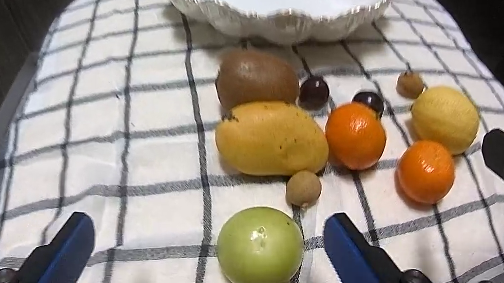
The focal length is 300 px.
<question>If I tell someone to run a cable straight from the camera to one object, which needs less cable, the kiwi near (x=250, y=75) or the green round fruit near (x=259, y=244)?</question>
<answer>The green round fruit.</answer>
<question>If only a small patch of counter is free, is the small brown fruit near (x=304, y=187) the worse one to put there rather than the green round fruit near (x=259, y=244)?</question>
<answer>No.</answer>
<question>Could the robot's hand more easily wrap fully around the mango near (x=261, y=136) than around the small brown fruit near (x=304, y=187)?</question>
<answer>No.</answer>
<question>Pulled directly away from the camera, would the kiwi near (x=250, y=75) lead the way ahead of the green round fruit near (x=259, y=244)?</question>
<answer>Yes.</answer>
